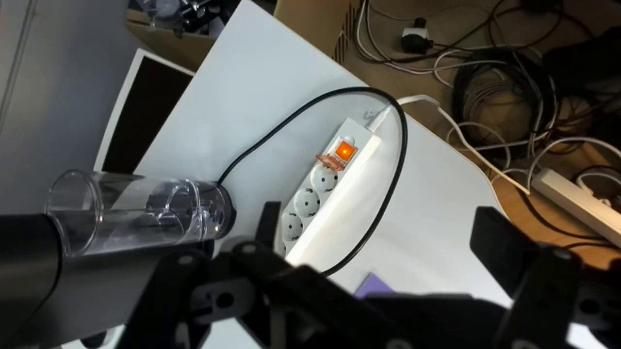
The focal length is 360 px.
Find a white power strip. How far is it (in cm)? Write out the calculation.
Position in the image: (600, 217)
Endpoints: (575, 216), (589, 194)
Size in the image = √((589 - 575)² + (216 - 194)²) = 26 px
Actual size ≈ 6.7 cm
Depth = focal length · actual size / size in the image = 360 · 6.7 / 26 = 92.8 cm
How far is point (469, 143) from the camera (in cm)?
109.7
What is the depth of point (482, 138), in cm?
108.1
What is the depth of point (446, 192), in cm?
44.4
